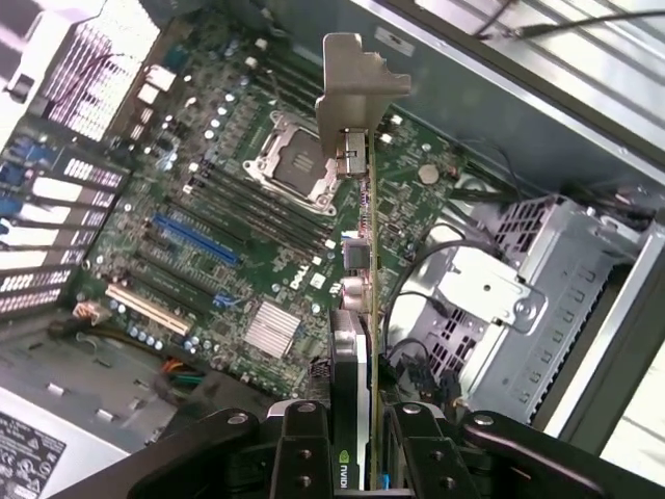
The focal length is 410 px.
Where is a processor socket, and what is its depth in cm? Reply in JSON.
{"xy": [292, 166], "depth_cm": 40.2}
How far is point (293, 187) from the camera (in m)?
0.402
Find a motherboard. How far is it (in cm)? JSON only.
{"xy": [215, 259], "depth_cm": 40.5}
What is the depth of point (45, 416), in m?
0.261
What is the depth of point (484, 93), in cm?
28.2
